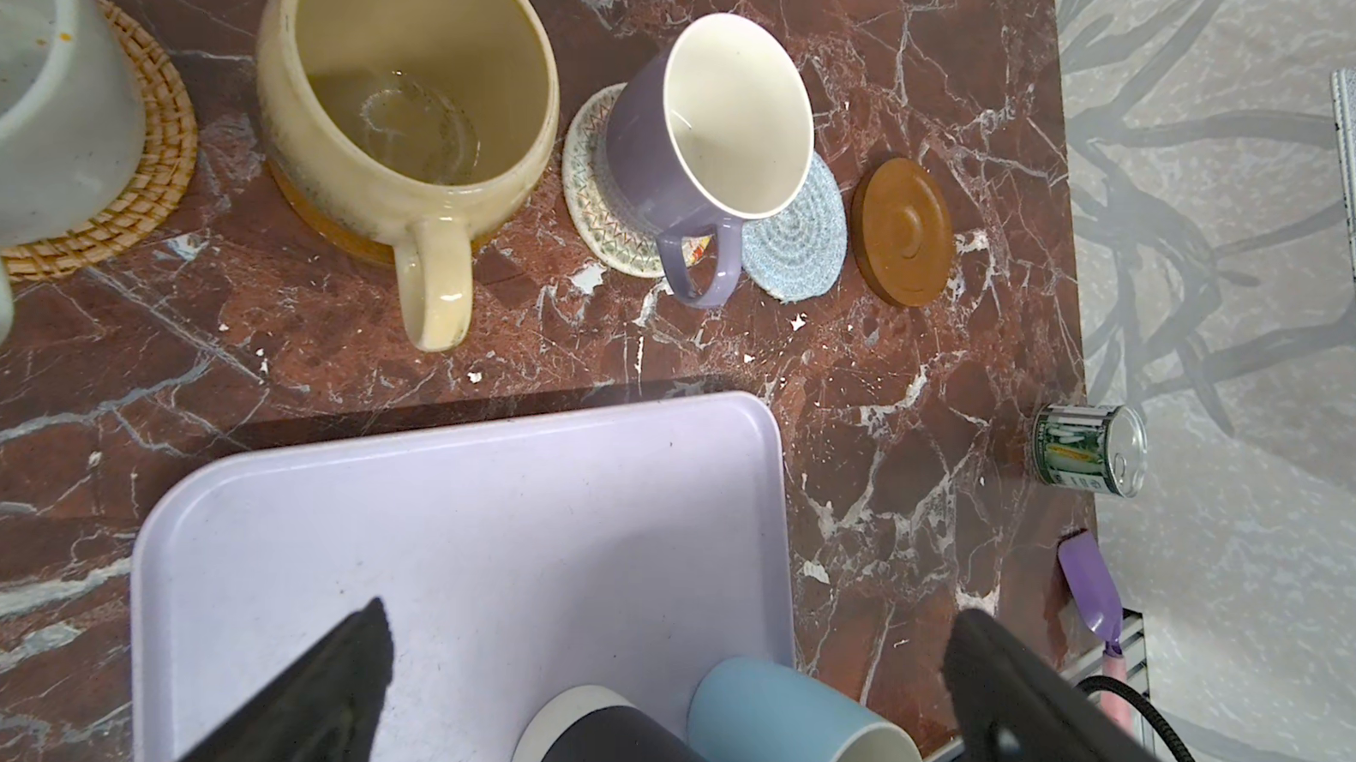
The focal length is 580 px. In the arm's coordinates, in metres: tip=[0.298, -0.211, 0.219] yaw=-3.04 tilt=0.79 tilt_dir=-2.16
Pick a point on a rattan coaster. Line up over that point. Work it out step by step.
Rattan coaster: pixel (44, 260)
Spot straight below the gripper: (425, 476)
Gap right in the picture: about -0.129 m
Gap up in the picture: about 0.081 m
Picture right, in the arm's axes = (cos(yaw), sin(yaw)) = (cos(-3.04), sin(-3.04)) = (-0.995, -0.101)
Picture up, in the arm's axes = (-sin(yaw), cos(yaw)) = (0.101, -0.995)
Move = gap right * picture right + gap up * picture up = -0.129 * (-0.995, -0.101) + 0.081 * (0.101, -0.995) = (0.137, -0.068) m
Goal = tip + move = (0.298, -0.211) + (0.137, -0.068) = (0.435, -0.279) m
Distance to move = sqrt(0.137^2 + (-0.068)^2) = 0.153 m
Already lined up (within 0.02 m)? 0.153 >= 0.02, so no
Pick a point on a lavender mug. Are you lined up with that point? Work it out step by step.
Lavender mug: pixel (706, 149)
Spot straight below the gripper: (425, 476)
Gap right in the picture: about 0.147 m
Gap up in the picture: about 0.168 m
Picture right, in the arm's axes = (cos(yaw), sin(yaw)) = (cos(-3.04), sin(-3.04)) = (-0.995, -0.101)
Picture up, in the arm's axes = (-sin(yaw), cos(yaw)) = (0.101, -0.995)
Move = gap right * picture right + gap up * picture up = 0.147 * (-0.995, -0.101) + 0.168 * (0.101, -0.995) = (-0.129, -0.182) m
Goal = tip + move = (0.298, -0.211) + (-0.129, -0.182) = (0.169, -0.393) m
Distance to move = sqrt((-0.129)^2 + (-0.182)^2) = 0.223 m
Lined up (within 0.02 m)? 0.223 >= 0.02, so no
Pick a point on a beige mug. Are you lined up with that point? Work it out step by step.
Beige mug: pixel (409, 95)
Spot straight below the gripper: (425, 476)
Gap right in the picture: about -0.016 m
Gap up in the picture: about 0.162 m
Picture right, in the arm's axes = (cos(yaw), sin(yaw)) = (cos(-3.04), sin(-3.04)) = (-0.995, -0.101)
Picture up, in the arm's axes = (-sin(yaw), cos(yaw)) = (0.101, -0.995)
Move = gap right * picture right + gap up * picture up = -0.016 * (-0.995, -0.101) + 0.162 * (0.101, -0.995) = (0.032, -0.160) m
Goal = tip + move = (0.298, -0.211) + (0.032, -0.160) = (0.330, -0.371) m
Distance to move = sqrt(0.032^2 + (-0.160)^2) = 0.163 m
Lined up (within 0.02 m)? 0.163 >= 0.02, so no
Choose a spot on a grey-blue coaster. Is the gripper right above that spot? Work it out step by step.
Grey-blue coaster: pixel (798, 242)
Spot straight below the gripper: (425, 476)
Gap right in the picture: about 0.232 m
Gap up in the picture: about 0.127 m
Picture right, in the arm's axes = (cos(yaw), sin(yaw)) = (cos(-3.04), sin(-3.04)) = (-0.995, -0.101)
Picture up, in the arm's axes = (-sin(yaw), cos(yaw)) = (0.101, -0.995)
Move = gap right * picture right + gap up * picture up = 0.232 * (-0.995, -0.101) + 0.127 * (0.101, -0.995) = (-0.218, -0.150) m
Goal = tip + move = (0.298, -0.211) + (-0.218, -0.150) = (0.080, -0.361) m
Distance to move = sqrt((-0.218)^2 + (-0.150)^2) = 0.265 m
Lined up (within 0.02 m)? 0.265 >= 0.02, so no
